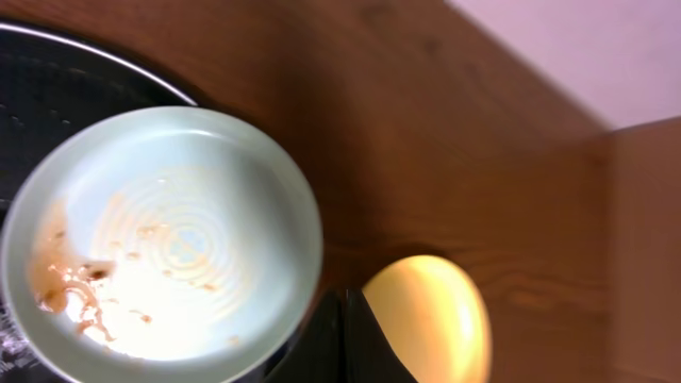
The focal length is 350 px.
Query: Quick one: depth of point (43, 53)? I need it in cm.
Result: 21.9
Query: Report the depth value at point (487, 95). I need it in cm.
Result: 47.4
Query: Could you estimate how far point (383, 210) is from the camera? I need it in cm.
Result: 35.3
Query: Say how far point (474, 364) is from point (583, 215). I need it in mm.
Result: 361
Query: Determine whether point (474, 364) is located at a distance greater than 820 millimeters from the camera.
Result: no
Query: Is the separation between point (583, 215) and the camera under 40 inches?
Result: yes
